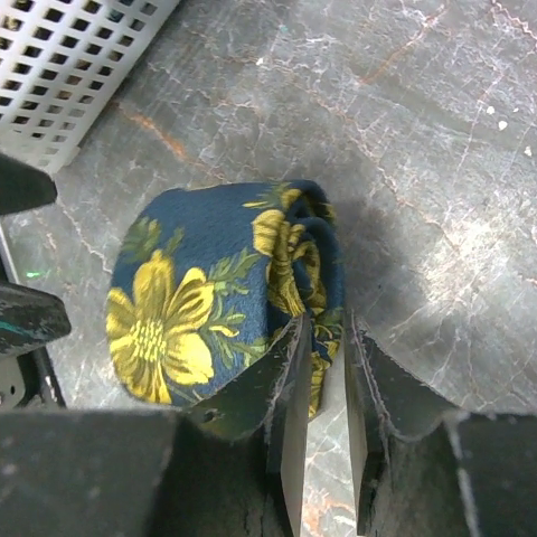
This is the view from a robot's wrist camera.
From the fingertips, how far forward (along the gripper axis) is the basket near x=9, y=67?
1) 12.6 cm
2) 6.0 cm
1

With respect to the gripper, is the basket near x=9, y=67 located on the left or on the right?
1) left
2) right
1

